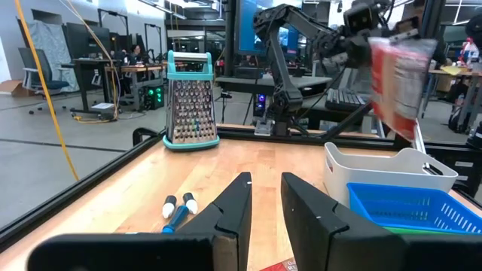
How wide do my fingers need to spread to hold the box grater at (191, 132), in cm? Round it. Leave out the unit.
12
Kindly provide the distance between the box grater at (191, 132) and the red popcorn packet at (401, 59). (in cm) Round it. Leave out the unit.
48
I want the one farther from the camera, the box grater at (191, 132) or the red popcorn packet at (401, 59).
box grater
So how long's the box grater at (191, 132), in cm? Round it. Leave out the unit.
25
